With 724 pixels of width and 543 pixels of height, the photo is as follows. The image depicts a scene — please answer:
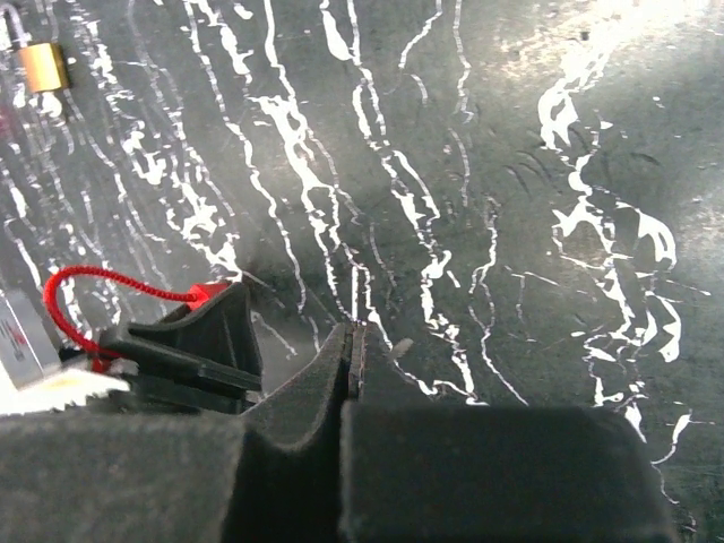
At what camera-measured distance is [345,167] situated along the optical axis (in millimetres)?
294

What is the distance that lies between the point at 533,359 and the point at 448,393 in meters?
0.06

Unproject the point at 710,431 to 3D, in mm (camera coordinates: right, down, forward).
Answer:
(182, 84, 246)

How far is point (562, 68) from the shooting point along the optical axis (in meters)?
0.22

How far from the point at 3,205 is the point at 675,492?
59.7cm

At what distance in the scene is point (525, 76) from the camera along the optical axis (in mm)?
231

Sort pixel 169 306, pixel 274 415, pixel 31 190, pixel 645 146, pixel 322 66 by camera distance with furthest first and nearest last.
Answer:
1. pixel 31 190
2. pixel 169 306
3. pixel 322 66
4. pixel 645 146
5. pixel 274 415

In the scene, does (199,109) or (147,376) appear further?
(199,109)

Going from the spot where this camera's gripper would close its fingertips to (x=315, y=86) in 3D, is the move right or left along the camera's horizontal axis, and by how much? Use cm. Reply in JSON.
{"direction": "left", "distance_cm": 2.5}

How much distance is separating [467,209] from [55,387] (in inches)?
8.68

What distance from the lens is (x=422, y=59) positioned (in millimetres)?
252

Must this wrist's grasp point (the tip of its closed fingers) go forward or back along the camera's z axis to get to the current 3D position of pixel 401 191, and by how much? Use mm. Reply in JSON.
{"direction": "forward", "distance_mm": 134}

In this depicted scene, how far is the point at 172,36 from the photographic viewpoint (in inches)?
12.63

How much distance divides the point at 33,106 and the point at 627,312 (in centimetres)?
46.4

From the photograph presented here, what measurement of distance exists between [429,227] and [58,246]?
1.211ft

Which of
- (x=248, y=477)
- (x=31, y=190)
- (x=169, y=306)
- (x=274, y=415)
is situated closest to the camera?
(x=248, y=477)

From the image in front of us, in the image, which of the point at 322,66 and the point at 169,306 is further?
the point at 169,306

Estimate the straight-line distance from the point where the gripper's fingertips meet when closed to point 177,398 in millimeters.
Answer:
154

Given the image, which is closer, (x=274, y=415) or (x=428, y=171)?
(x=274, y=415)

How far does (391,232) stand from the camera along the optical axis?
0.29 m

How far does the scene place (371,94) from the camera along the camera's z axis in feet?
0.89

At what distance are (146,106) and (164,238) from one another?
98mm

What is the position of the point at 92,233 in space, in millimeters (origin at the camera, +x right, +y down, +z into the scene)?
(-234, -33, 434)

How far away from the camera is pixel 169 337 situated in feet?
0.90

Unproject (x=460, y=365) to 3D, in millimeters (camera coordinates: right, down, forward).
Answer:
(62, 59, 304)

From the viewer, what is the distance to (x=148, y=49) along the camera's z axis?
1.094ft

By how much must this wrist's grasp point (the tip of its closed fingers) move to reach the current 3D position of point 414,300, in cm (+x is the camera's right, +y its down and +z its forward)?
(3.5, -0.1, 15.4)
